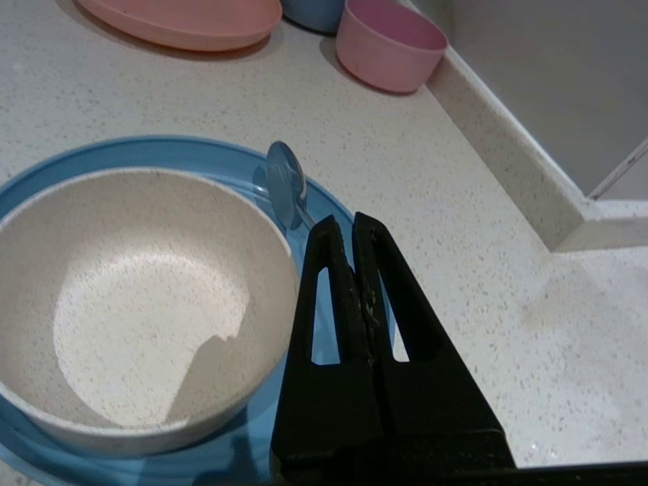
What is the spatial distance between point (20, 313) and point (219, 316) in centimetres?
8.3

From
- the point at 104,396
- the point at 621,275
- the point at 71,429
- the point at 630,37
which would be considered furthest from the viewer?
the point at 621,275

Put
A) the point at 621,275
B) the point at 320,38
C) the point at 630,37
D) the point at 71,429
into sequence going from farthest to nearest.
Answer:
1. the point at 320,38
2. the point at 621,275
3. the point at 630,37
4. the point at 71,429

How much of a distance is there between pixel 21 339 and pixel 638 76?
385 millimetres

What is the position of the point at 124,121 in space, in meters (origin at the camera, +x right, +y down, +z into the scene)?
(-0.140, -0.084, 0.302)

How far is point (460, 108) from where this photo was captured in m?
0.44

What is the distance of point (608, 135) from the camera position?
0.32 meters

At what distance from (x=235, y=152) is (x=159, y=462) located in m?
0.18

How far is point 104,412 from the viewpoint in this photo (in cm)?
17.2

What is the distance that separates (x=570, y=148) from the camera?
1.134 ft

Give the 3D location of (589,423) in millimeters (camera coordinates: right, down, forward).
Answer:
(156, 107, 254)

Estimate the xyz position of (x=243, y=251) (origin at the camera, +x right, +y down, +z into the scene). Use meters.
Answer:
(-0.042, 0.004, 0.221)

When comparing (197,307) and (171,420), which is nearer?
(171,420)

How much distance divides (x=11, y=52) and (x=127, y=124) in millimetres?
106

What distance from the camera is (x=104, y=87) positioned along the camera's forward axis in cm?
31.9

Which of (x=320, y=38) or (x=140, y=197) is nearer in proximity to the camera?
(x=140, y=197)

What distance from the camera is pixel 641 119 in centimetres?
29.6

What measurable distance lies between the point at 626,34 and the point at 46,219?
0.37 metres

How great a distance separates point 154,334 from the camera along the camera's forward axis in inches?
7.89

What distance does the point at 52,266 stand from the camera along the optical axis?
18.8 cm

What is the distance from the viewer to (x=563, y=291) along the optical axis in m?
0.33

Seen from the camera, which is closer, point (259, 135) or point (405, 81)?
point (259, 135)

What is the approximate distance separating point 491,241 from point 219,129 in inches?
8.93
